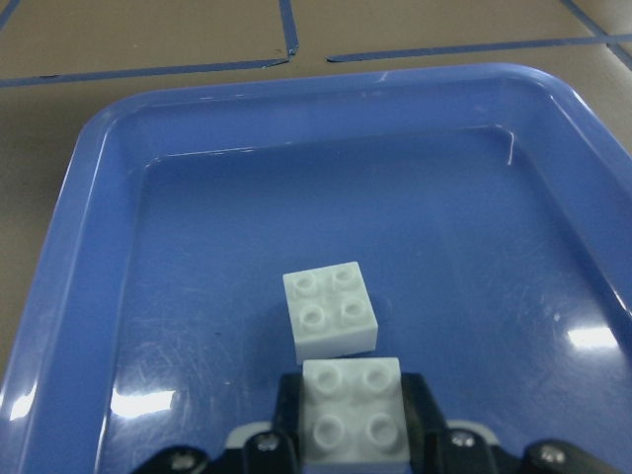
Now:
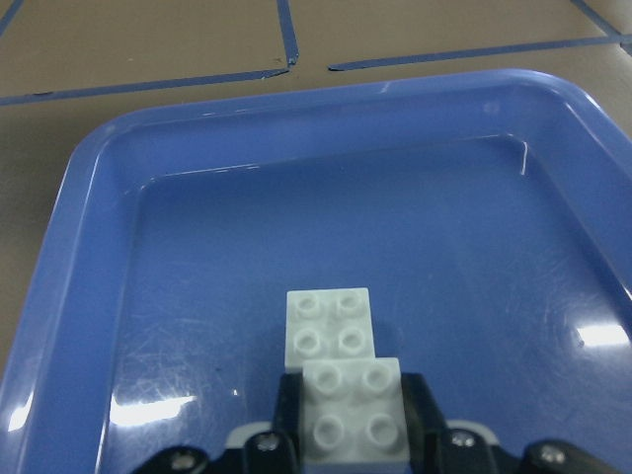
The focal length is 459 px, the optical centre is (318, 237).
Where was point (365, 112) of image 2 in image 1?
[362, 100]
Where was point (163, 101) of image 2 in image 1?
[167, 86]
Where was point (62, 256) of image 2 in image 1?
[72, 225]
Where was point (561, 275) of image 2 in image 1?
[541, 255]
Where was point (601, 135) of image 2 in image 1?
[583, 126]
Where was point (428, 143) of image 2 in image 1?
[420, 132]
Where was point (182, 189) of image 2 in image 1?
[184, 169]
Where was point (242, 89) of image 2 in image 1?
[243, 77]
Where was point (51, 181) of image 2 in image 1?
[58, 159]
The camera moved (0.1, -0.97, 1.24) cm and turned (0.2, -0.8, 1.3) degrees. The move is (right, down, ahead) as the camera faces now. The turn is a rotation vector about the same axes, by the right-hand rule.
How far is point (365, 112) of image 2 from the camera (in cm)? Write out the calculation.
In image 1: (362, 100)
Lens distortion: small
Without the rotation = (362, 100) rotated by (-0.2, 0.8, -1.3) degrees = (365, 101)
Disparity in y = 101 - 112 = -11 px
Pixels from centre = 101 - 237 = -136 px
Depth = (focal length * move down - pixels from centre * move ahead) / disparity = (459 * (-0.97) - (-136) * 1.24) / (-11) = (-445.23 - (-168.64)) / (-11) = -276.59 / (-11) = 25.1 cm
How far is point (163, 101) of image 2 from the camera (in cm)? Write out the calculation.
In image 1: (167, 86)
Lens distortion: small
Without the rotation = (167, 86) rotated by (-0.2, 0.8, -1.3) degrees = (171, 92)
Disparity in y = 92 - 101 = -9 px, too small to triangulate
Depth by eye ≈ 31.0 cm
